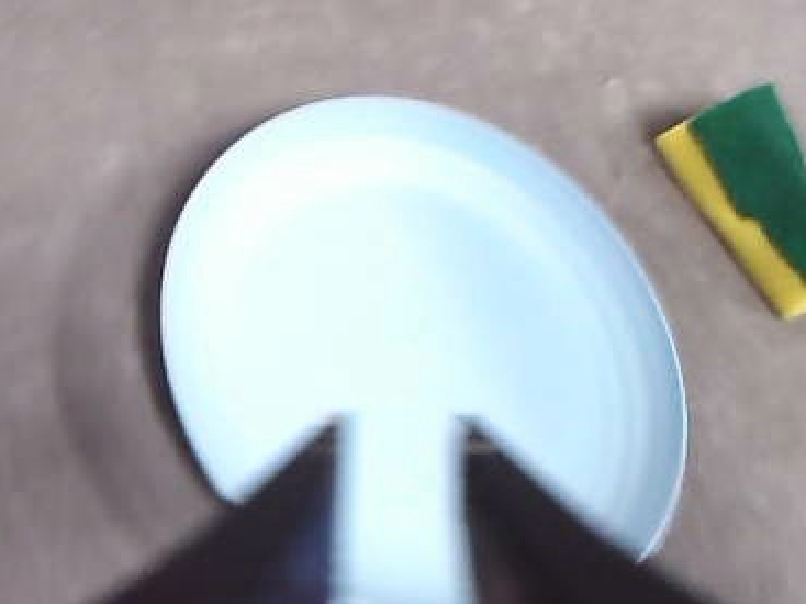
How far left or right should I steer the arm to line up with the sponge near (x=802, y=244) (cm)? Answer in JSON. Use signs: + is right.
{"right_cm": 17.8}

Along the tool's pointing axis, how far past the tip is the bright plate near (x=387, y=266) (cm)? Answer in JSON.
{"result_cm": 23.8}

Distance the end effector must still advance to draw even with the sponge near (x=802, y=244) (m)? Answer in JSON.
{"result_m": 0.302}

